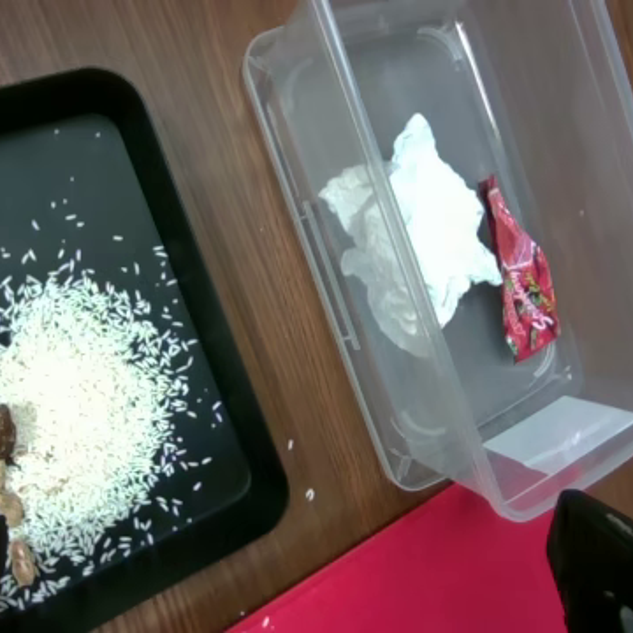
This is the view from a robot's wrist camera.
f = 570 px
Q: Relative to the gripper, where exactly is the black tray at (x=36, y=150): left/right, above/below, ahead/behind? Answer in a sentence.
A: To bring the fingertips to the black tray, the gripper must move 136 millimetres to the left, 16 millimetres up and 258 millimetres forward.
